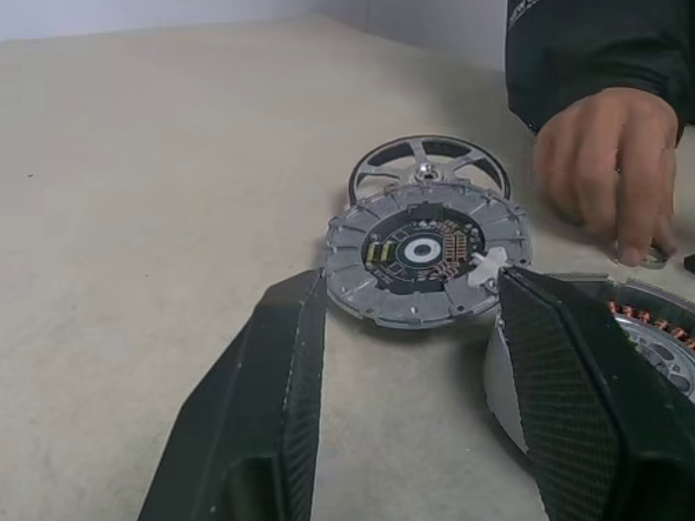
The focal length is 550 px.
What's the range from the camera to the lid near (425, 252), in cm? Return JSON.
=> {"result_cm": 24}
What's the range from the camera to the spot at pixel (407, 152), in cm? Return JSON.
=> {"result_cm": 30}
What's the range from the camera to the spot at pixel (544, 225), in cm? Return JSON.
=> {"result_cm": 31}
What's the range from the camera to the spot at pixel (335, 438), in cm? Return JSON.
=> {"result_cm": 17}
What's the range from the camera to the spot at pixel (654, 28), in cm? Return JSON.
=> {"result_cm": 31}
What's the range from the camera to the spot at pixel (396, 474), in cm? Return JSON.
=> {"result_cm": 16}
